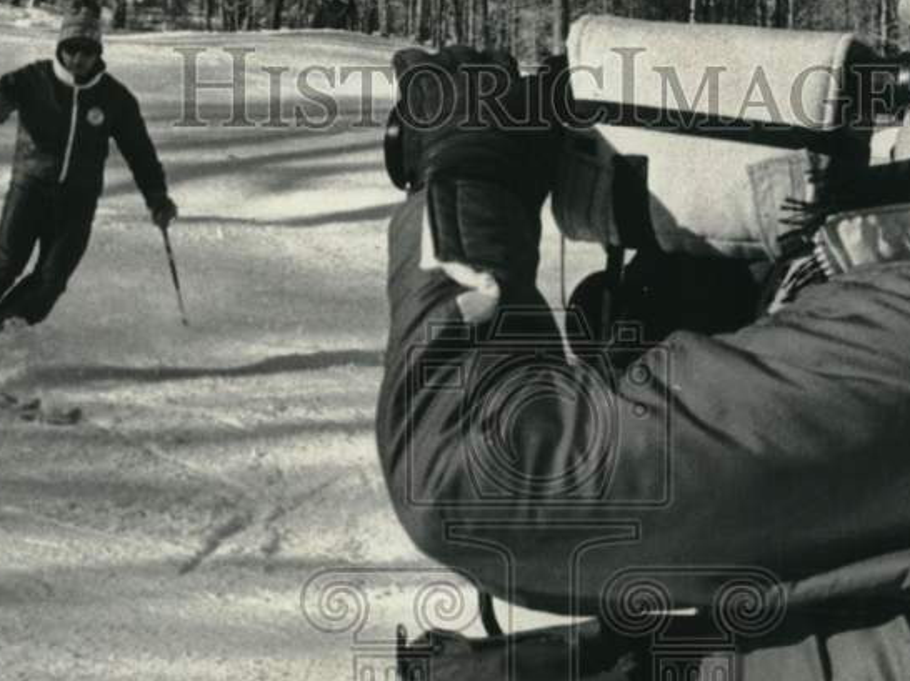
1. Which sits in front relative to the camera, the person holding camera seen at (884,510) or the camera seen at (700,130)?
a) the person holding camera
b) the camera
a
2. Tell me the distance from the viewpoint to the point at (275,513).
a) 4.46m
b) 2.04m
b
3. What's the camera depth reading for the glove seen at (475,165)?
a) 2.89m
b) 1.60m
b
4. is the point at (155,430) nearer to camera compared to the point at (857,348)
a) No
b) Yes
a
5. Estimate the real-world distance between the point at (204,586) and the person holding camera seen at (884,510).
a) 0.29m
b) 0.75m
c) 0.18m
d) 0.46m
b
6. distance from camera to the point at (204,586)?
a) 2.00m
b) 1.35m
a
